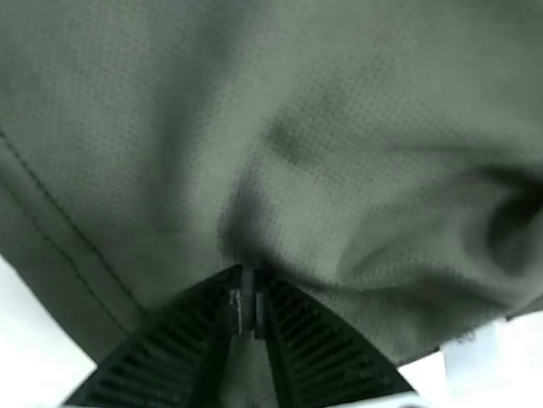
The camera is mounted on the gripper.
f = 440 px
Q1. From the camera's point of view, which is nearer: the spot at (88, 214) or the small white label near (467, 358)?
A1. the spot at (88, 214)

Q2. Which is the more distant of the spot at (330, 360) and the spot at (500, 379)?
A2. the spot at (500, 379)

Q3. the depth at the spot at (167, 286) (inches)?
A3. about 4.9 inches

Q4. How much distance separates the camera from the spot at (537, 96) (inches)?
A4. about 4.5 inches

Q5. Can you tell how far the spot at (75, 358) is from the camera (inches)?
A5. about 5.4 inches

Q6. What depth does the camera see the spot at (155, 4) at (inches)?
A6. about 3.8 inches

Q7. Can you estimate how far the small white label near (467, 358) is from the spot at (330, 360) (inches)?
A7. about 2.9 inches

